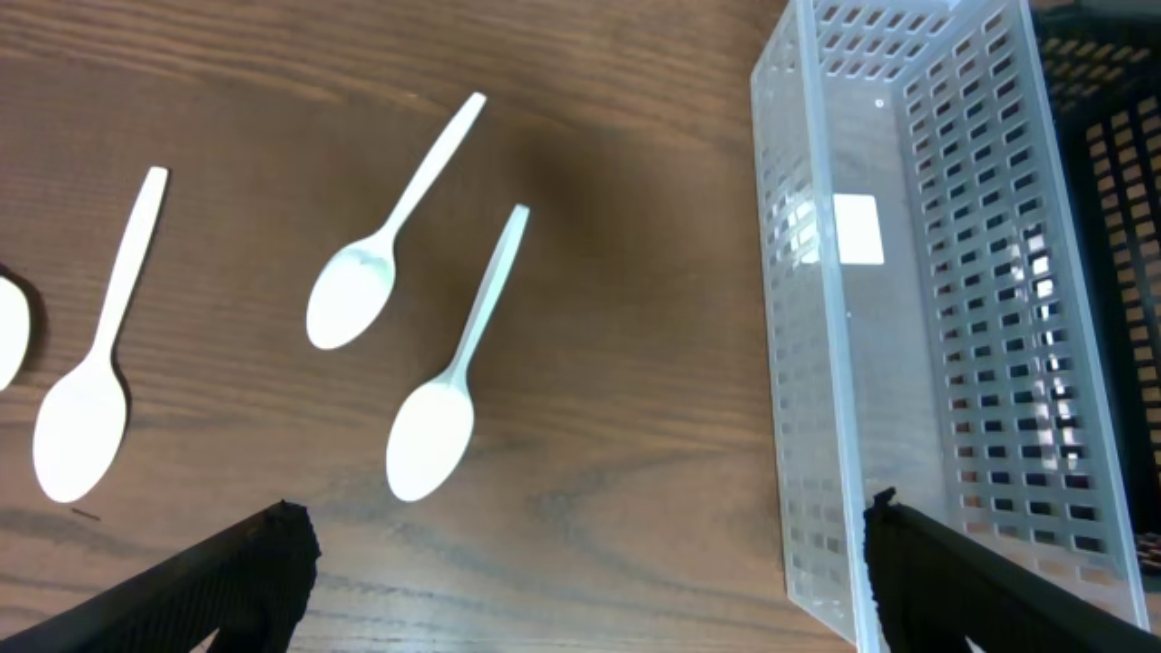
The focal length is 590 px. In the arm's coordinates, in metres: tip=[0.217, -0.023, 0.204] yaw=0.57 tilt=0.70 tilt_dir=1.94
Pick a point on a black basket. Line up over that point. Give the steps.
Black basket: pixel (1098, 46)
Where the gripper would land: (514, 487)
Error right in the image ~ 0.329 m
Error up in the image ~ 0.254 m
Image right, in the arm's axes = (cos(yaw), sin(yaw)) = (cos(0.57), sin(0.57)) = (0.842, 0.540)
Image up, in the arm's axes = (-sin(yaw), cos(yaw)) = (-0.540, 0.842)
Move = error right * image right + error up * image up = 0.329 * (0.842, 0.540) + 0.254 * (-0.540, 0.842) = (0.140, 0.392) m
Target = tip + move = (0.217, -0.023) + (0.140, 0.392) = (0.357, 0.369) m
Length of the move = sqrt(0.140**2 + 0.392**2) = 0.416 m
Lined up already (within 0.02 m)? 0.416 >= 0.02, so no
